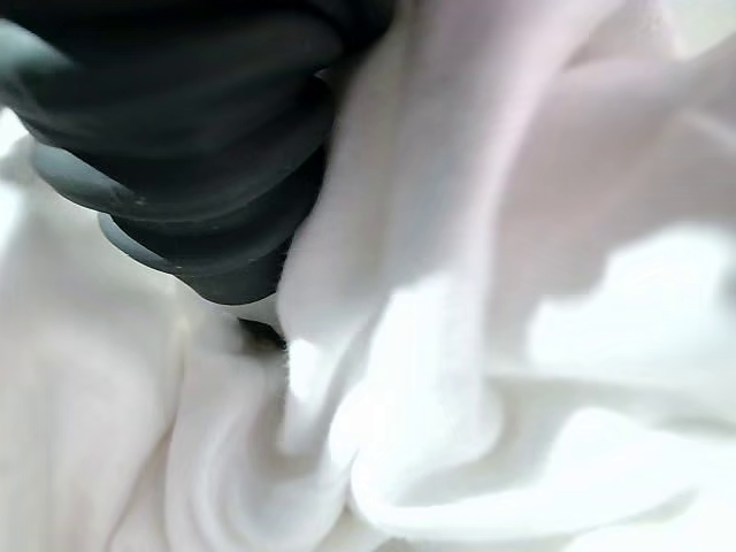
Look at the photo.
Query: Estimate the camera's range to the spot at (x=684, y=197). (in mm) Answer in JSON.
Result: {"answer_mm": 60}
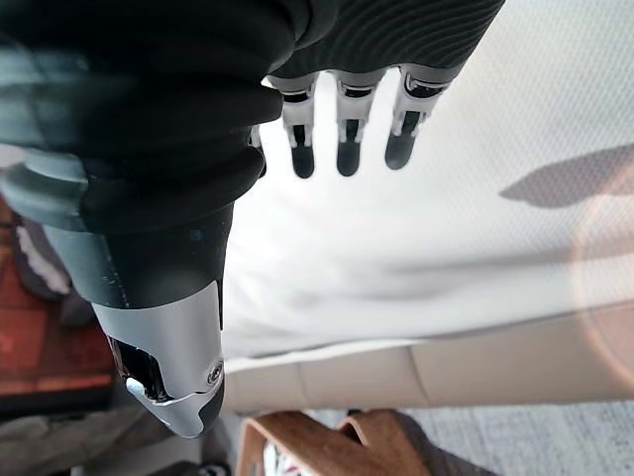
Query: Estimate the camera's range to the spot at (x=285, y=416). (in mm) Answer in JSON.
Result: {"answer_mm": 653}
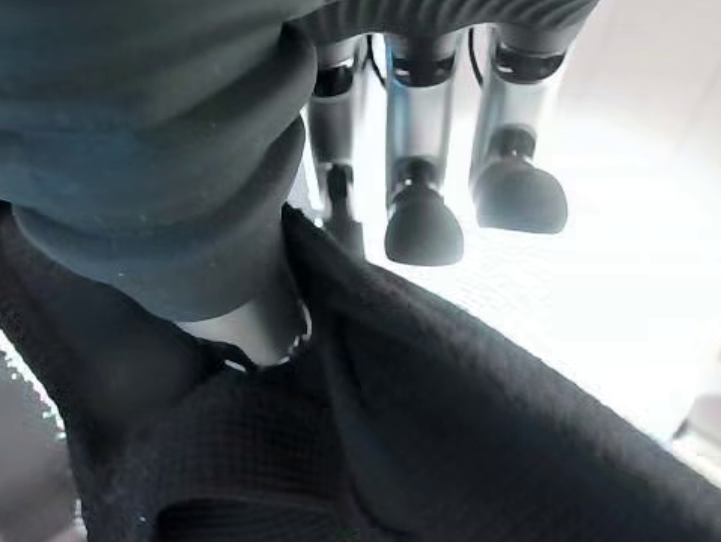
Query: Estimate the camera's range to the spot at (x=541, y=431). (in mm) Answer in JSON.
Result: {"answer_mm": 63}
